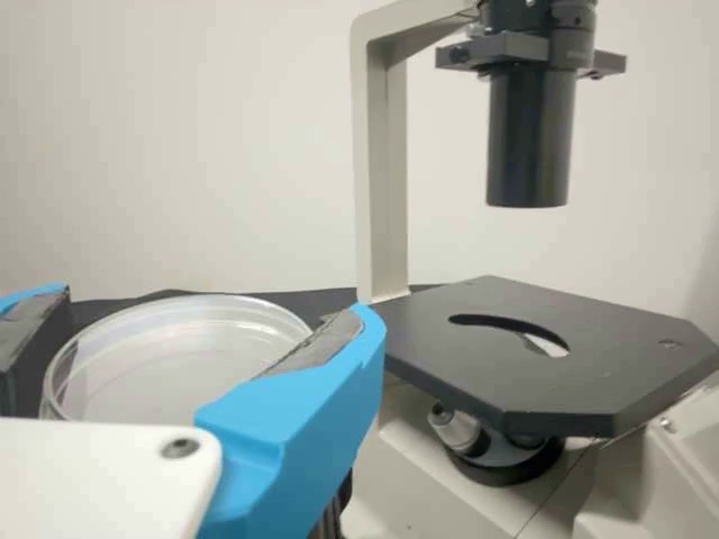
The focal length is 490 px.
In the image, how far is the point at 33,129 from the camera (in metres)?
1.076

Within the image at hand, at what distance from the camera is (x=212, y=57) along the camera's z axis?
41.29 inches

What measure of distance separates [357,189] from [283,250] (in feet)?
2.608

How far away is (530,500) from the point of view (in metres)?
0.281

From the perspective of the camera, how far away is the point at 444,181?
1075 millimetres

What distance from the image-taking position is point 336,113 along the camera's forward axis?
108.7 cm

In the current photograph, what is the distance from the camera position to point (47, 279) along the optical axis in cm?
116.5

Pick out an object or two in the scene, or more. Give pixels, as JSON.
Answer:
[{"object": "dish", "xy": [167, 357]}]

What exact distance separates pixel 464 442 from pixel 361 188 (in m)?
0.202

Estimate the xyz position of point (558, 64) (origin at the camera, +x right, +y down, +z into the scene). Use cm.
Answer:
(9.8, -10.1, 24.4)

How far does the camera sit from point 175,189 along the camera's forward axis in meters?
1.118

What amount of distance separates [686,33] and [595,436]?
894 mm

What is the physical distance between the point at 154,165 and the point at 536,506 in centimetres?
106.3

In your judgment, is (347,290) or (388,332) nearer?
(388,332)

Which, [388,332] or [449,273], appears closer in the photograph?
[388,332]

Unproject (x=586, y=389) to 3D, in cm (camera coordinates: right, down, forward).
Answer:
(10.4, 5.6, 22.7)

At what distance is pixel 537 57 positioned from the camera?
0.784 ft
